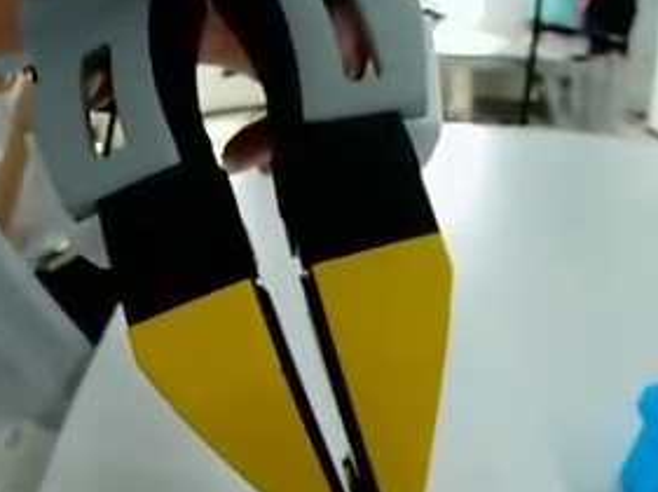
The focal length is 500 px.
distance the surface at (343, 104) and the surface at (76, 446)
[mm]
~252 millimetres
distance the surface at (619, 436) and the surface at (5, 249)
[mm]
~370 millimetres
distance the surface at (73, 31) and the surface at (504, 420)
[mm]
~246 millimetres
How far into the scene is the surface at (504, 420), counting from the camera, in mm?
The depth is 232 millimetres.
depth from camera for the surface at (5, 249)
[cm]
The camera is 25.8 centimetres from the surface at (5, 249).
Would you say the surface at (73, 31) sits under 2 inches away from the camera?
no
